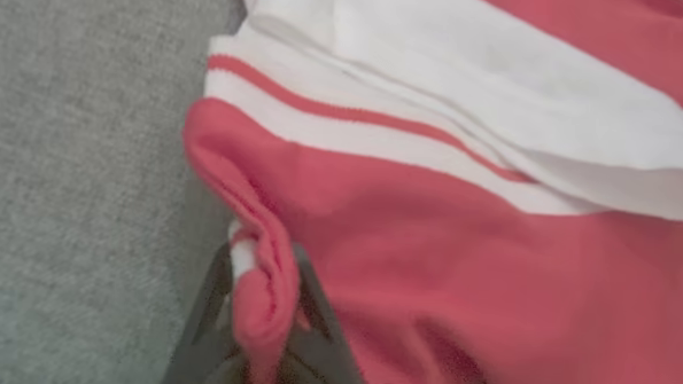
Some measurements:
3D dist the point at (412, 139) to the point at (480, 154):
2 cm.
3D dist the point at (116, 192) to the point at (64, 24):
4 cm.
3D dist the point at (40, 200) to the point at (138, 279):
2 cm.
farthest of the point at (412, 139) and the point at (40, 200):
The point at (412, 139).
